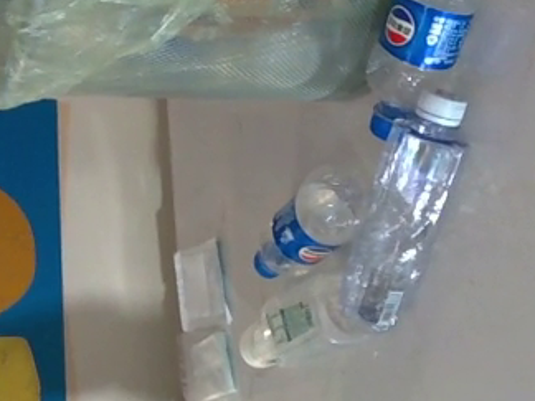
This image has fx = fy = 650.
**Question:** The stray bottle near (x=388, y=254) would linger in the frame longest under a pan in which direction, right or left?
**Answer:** Right.

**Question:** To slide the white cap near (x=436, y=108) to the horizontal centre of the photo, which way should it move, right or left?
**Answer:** Left.

